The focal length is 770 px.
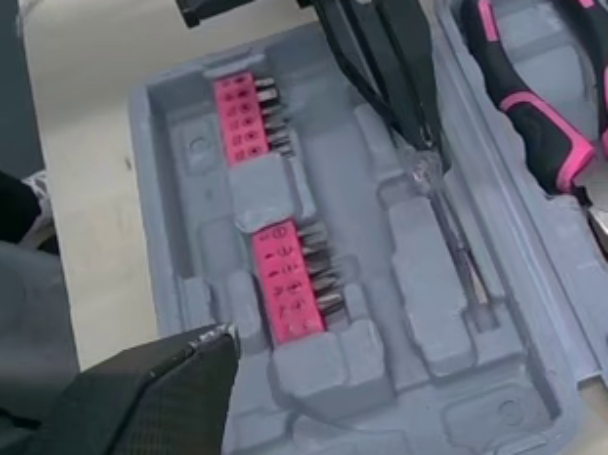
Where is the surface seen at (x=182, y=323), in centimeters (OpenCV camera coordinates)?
(-3.9, 3.2, 26.1)

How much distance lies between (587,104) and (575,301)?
89mm

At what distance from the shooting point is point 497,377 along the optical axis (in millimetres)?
230

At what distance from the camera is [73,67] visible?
0.373 metres

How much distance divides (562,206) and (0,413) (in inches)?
12.15

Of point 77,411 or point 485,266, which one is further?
point 485,266

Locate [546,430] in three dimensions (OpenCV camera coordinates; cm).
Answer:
(6.9, 5.8, 20.8)

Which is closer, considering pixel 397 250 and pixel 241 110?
pixel 397 250

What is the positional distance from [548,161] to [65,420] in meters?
0.217

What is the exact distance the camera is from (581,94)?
11.09 inches

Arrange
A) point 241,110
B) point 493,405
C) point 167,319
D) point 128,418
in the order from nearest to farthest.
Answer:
point 128,418 → point 493,405 → point 167,319 → point 241,110

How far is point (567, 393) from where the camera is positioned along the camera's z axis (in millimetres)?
212

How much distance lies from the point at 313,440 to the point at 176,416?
0.161 m

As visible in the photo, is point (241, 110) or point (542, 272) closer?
point (542, 272)

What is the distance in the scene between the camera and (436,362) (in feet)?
0.762

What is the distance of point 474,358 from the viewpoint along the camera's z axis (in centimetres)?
23.1

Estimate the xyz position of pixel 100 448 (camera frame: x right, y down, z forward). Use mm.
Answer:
(-17, 19, 68)

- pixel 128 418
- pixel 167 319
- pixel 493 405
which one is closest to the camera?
pixel 128 418

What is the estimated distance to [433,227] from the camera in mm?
258

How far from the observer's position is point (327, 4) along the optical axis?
0.919ft

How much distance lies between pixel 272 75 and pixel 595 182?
0.456ft

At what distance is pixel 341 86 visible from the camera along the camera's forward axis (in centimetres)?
31.1

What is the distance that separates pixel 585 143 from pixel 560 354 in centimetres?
7.8
